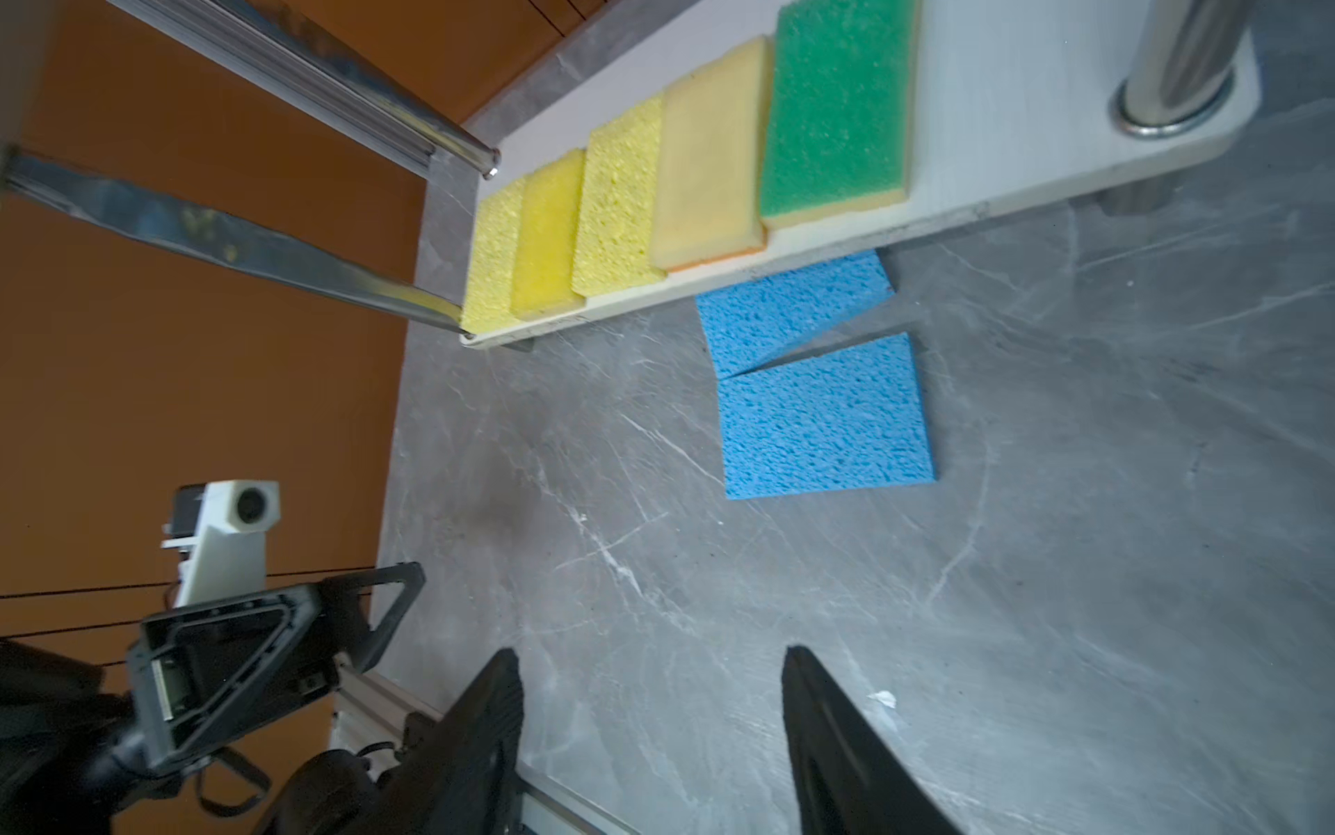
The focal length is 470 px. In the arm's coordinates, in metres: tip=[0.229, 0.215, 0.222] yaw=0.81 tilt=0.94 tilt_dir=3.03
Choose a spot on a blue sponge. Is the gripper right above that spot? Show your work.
Blue sponge: at (822, 419)
Going straight down, the gripper lands at: (898, 575)
Error right in the picture ~ -0.028 m
Error up in the picture ~ 0.082 m
Picture right, in the arm's axes = (cos(yaw), sin(yaw)) = (cos(0.81), sin(0.81)) = (0.689, 0.724)
Picture up, in the arm's axes = (-sin(yaw), cos(yaw)) = (-0.724, 0.689)
Move = error right * picture right + error up * picture up = -0.028 * (0.689, 0.724) + 0.082 * (-0.724, 0.689) = (-0.079, 0.036) m
New position = tip + move = (0.229, 0.215) + (-0.079, 0.036) = (0.150, 0.251) m
Distance to move = sqrt((-0.079)**2 + 0.036**2) = 0.087 m
Lined up (within 0.02 m)? 0.087 >= 0.02, so no
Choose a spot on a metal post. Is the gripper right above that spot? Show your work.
Metal post: at (1175, 91)
Going straight down, the gripper lands at: (898, 575)
Error right in the picture ~ 0.121 m
Error up in the picture ~ 0.160 m
Picture right, in the arm's axes = (cos(yaw), sin(yaw)) = (cos(0.81), sin(0.81)) = (0.689, 0.724)
Picture up, in the arm's axes = (-sin(yaw), cos(yaw)) = (-0.724, 0.689)
Move = error right * picture right + error up * picture up = 0.121 * (0.689, 0.724) + 0.160 * (-0.724, 0.689) = (-0.032, 0.198) m
New position = tip + move = (0.229, 0.215) + (-0.032, 0.198) = (0.197, 0.413) m
Distance to move = sqrt((-0.032)**2 + 0.198**2) = 0.201 m
Lined up (within 0.02 m)? 0.201 >= 0.02, so no
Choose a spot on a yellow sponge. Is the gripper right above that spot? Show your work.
Yellow sponge: at (619, 163)
Going straight down, the gripper lands at: (898, 575)
Error right in the picture ~ -0.132 m
Error up in the picture ~ 0.257 m
Picture right, in the arm's axes = (cos(yaw), sin(yaw)) = (cos(0.81), sin(0.81)) = (0.689, 0.724)
Picture up, in the arm's axes = (-sin(yaw), cos(yaw)) = (-0.724, 0.689)
Move = error right * picture right + error up * picture up = -0.132 * (0.689, 0.724) + 0.257 * (-0.724, 0.689) = (-0.277, 0.082) m
New position = tip + move = (0.229, 0.215) + (-0.277, 0.082) = (-0.048, 0.297) m
Distance to move = sqrt((-0.277)**2 + 0.082**2) = 0.289 m
Lined up (within 0.02 m)? 0.289 >= 0.02, so no
